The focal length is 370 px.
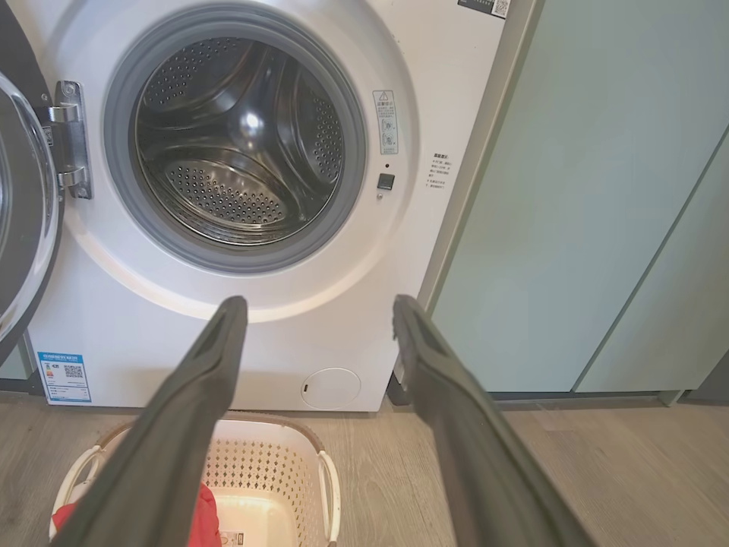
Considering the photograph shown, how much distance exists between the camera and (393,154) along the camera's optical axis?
515 millimetres

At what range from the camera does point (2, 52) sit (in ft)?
0.918

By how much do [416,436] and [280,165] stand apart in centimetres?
58.8

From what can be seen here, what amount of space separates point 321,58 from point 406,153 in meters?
0.164

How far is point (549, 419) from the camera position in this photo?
2.973 feet

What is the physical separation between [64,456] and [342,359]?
18.83 inches

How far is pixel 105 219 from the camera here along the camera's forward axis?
474 mm

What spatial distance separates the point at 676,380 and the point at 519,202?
2.433 ft

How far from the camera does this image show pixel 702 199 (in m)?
0.676

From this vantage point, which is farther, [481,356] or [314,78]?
[481,356]

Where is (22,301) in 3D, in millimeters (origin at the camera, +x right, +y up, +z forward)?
(-292, -24, 289)

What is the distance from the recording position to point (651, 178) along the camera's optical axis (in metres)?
0.627

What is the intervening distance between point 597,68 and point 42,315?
0.862 m

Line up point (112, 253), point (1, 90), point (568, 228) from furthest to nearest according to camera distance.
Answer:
point (568, 228), point (112, 253), point (1, 90)

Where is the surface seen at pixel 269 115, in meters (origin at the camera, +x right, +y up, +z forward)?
(-0.120, 0.201, 0.459)

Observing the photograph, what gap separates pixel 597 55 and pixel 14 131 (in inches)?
26.17

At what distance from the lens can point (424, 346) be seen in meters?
0.086

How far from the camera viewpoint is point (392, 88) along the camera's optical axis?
1.539 feet

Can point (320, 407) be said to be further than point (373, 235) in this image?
Yes

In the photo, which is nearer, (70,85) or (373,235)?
(70,85)

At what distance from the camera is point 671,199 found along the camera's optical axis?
0.661 meters

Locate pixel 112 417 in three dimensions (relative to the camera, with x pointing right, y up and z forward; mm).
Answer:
(-454, -261, 635)

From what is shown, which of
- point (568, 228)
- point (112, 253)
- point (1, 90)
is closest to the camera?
point (1, 90)
